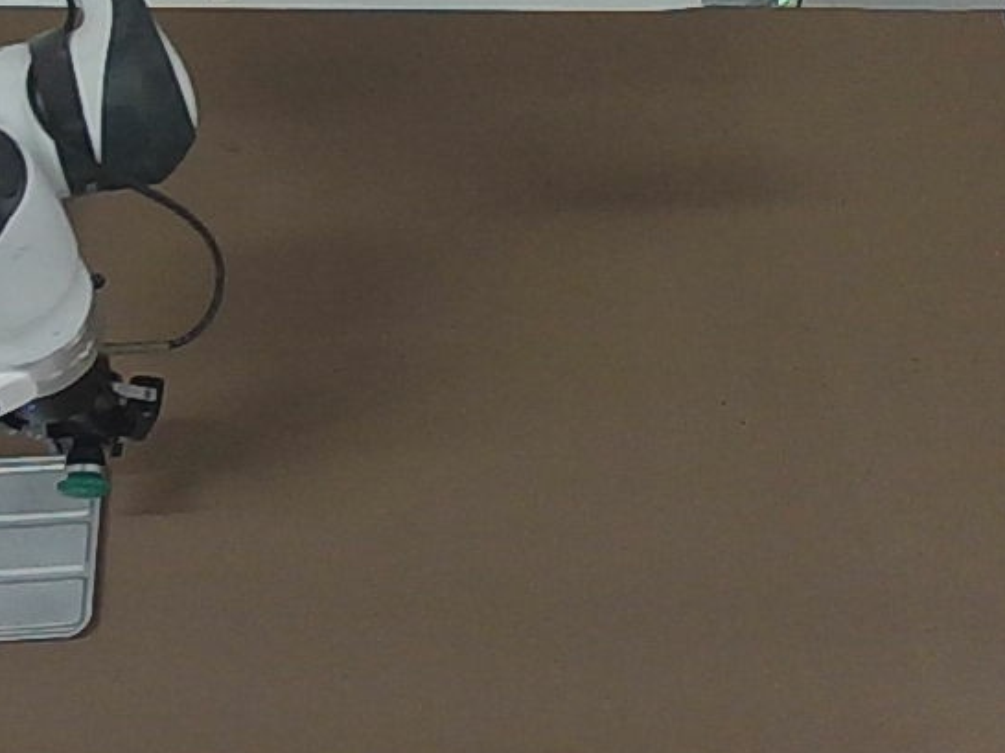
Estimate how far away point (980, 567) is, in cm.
88.8
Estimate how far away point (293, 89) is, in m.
1.171
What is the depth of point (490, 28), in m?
1.231
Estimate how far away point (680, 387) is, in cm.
97.9
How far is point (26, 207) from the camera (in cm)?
57.5
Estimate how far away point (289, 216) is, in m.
1.080
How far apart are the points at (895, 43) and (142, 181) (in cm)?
90.0
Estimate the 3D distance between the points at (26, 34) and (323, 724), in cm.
88.2
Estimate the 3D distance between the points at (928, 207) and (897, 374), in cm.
19.9
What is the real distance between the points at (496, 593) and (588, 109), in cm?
51.5
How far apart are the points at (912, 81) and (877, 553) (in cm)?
53.0
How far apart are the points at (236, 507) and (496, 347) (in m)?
0.264
